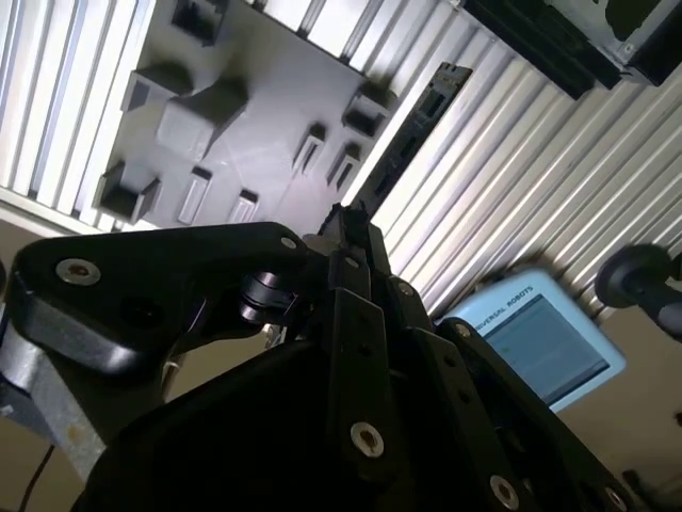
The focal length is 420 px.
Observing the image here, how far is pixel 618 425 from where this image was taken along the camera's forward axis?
1.880m

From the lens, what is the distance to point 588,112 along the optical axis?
37.9 cm

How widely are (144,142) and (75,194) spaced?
0.095m

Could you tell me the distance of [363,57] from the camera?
13.84 inches

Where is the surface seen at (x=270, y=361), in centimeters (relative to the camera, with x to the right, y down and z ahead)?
(-1.3, 2.0, 8.1)

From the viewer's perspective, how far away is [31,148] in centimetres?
38.0

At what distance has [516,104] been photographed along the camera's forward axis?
37.3 cm

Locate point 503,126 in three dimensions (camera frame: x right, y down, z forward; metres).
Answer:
(0.150, -0.118, 0.383)

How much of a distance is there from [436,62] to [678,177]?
0.276 metres

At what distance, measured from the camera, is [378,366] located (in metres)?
0.080

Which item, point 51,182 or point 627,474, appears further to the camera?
point 627,474

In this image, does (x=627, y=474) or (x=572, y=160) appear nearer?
(x=572, y=160)

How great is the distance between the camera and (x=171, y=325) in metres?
0.071

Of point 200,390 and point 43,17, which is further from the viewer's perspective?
point 43,17

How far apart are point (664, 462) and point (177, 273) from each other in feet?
8.888

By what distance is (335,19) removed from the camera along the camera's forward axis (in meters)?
0.338

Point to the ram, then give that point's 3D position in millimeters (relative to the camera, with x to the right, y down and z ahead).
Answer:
[417,129], at (29, -47, 156)

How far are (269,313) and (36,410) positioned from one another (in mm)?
50
